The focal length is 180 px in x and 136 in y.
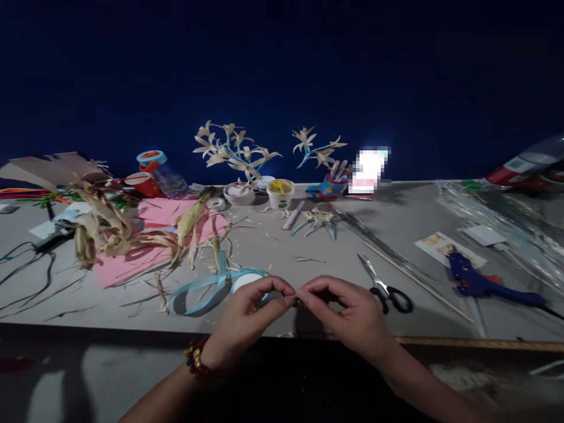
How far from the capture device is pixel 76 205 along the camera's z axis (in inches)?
20.48

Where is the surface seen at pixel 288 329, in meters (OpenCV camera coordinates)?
(0.010, 0.273, 0.330)

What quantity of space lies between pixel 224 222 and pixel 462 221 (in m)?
0.596

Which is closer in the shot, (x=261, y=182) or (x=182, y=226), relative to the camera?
(x=182, y=226)

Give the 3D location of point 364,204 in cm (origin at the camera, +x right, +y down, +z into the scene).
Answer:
(22.8, -2.8, 55.5)

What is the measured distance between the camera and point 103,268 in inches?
15.15

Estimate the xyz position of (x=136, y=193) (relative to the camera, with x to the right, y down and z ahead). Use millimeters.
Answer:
(-496, -83, 566)

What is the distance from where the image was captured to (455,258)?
0.426 meters

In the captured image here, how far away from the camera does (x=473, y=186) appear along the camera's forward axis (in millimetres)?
605

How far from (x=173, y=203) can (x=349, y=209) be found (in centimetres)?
52.3

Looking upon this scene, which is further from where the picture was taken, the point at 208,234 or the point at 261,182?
the point at 261,182

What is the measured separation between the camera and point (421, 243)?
464 millimetres

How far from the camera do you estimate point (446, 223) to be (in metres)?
0.508

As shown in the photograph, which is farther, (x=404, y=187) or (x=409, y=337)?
(x=404, y=187)

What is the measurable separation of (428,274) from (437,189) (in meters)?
0.349

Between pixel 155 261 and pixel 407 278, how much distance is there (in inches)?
21.28

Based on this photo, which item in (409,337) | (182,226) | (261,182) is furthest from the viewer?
(261,182)

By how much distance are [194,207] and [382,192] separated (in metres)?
0.555

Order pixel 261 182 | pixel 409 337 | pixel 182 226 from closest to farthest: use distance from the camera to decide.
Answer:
pixel 409 337
pixel 182 226
pixel 261 182

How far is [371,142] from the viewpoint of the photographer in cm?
74.7

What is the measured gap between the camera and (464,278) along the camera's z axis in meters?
0.399

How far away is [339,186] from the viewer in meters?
0.494

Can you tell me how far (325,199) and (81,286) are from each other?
2.169ft
